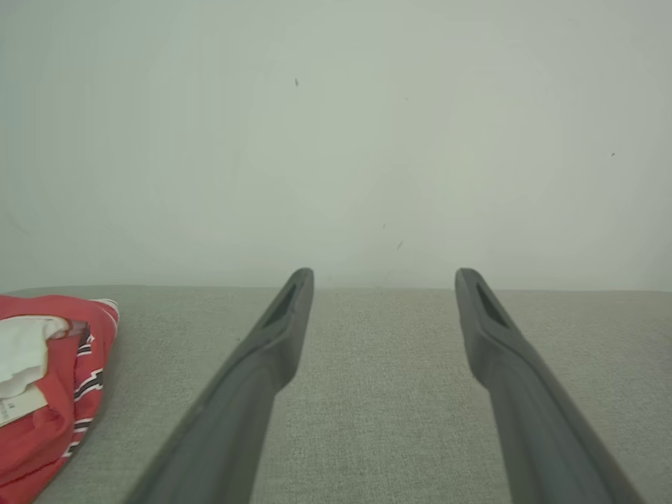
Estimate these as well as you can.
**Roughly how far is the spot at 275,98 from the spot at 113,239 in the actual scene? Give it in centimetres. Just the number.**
31.7

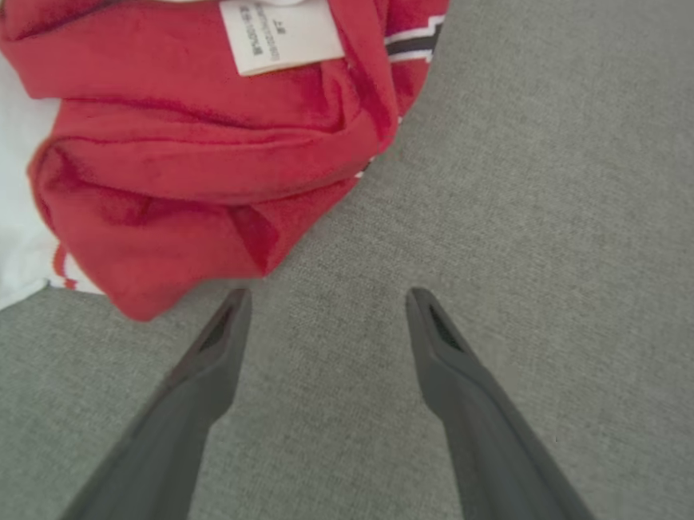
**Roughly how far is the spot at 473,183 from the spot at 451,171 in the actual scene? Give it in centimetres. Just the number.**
0.9

